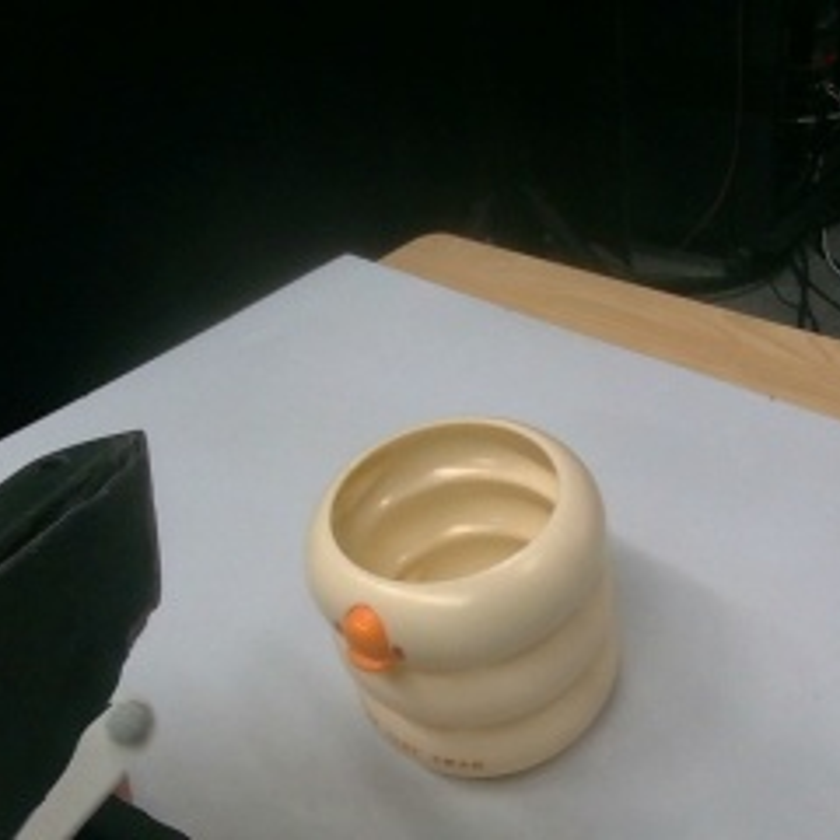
Keeping the wooden strip at 789,351 visible while masking the upright cup at 463,586, from which side of the image should a card slide in: right or left?
(A) right
(B) left
(B)
If a sideways scanning beam hits the upright cup at 463,586 after the wooden strip at 789,351, is it travelling toward the left or right?
(A) left
(B) right
(A)
